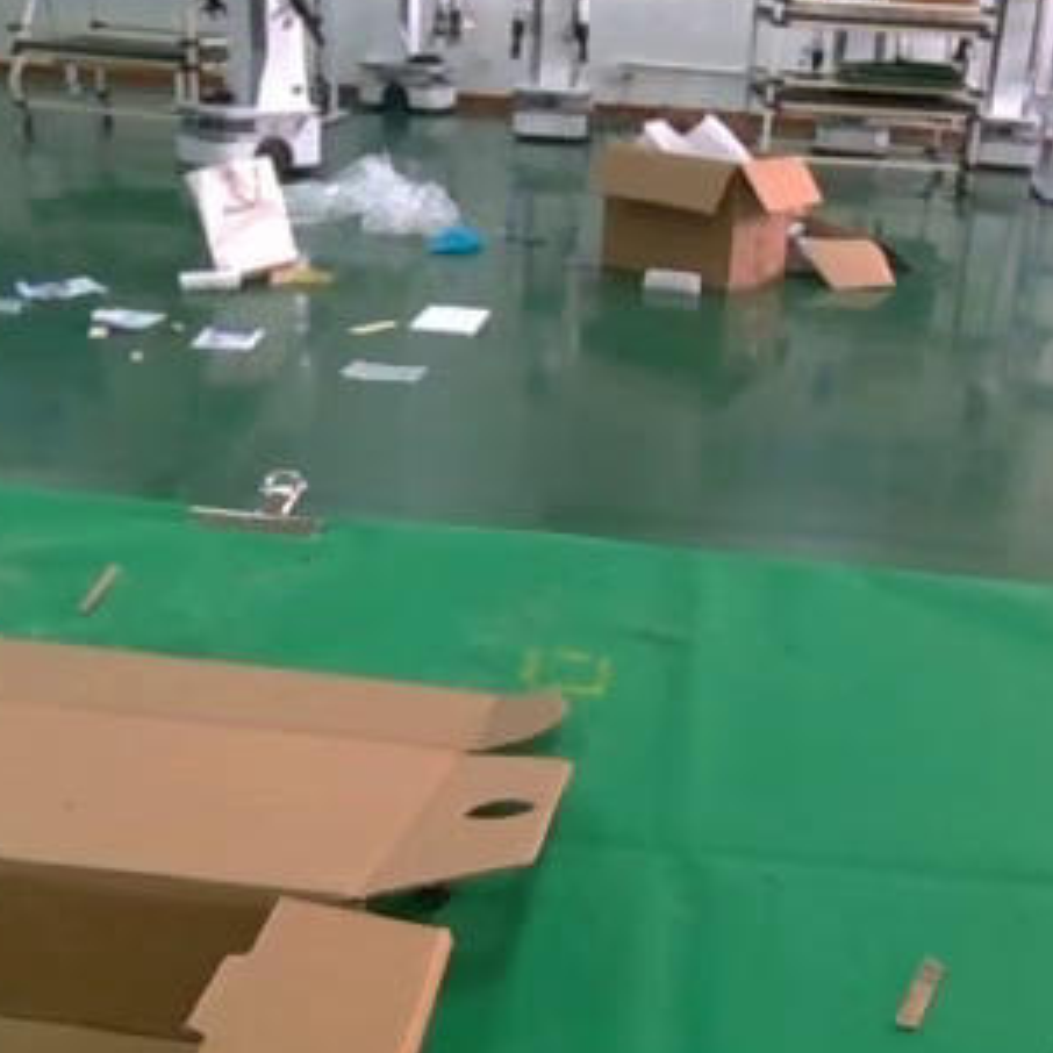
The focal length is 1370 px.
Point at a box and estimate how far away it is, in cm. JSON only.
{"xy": [699, 217], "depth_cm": 401.5}
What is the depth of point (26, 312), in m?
3.525
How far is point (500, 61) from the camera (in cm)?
599.0
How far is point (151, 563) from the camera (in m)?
0.706
